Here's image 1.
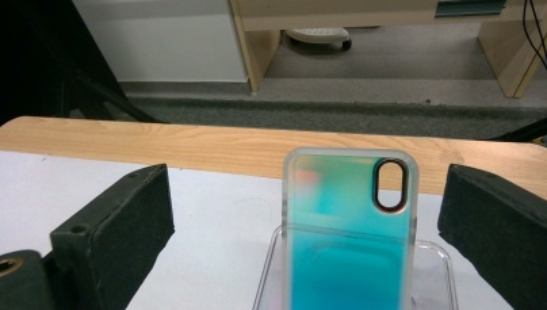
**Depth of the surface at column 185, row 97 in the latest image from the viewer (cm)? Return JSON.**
{"value_cm": 165}

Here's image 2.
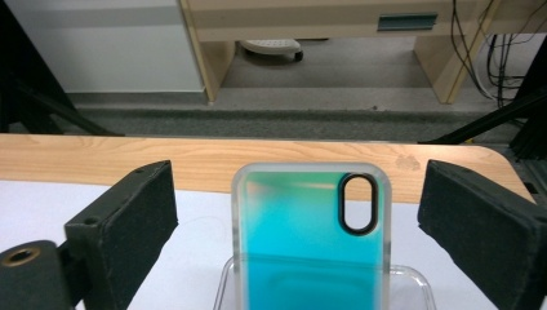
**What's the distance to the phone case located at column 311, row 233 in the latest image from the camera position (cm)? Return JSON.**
{"value_cm": 14}

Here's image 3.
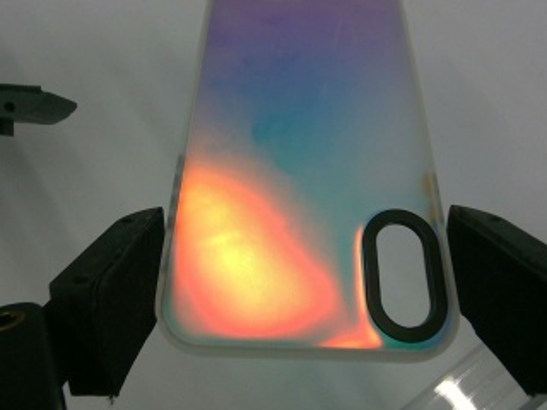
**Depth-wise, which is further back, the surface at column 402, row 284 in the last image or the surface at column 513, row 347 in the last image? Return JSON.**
{"value": "surface at column 402, row 284 in the last image"}

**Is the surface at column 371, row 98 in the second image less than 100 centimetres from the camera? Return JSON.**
{"value": false}

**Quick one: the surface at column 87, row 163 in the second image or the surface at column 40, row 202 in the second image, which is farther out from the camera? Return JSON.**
{"value": "surface at column 87, row 163 in the second image"}

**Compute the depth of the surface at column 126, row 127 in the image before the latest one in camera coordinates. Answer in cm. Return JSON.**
{"value_cm": 143}

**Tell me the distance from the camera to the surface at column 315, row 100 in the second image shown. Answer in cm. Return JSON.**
{"value_cm": 146}

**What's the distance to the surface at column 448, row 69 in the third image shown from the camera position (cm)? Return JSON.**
{"value_cm": 26}

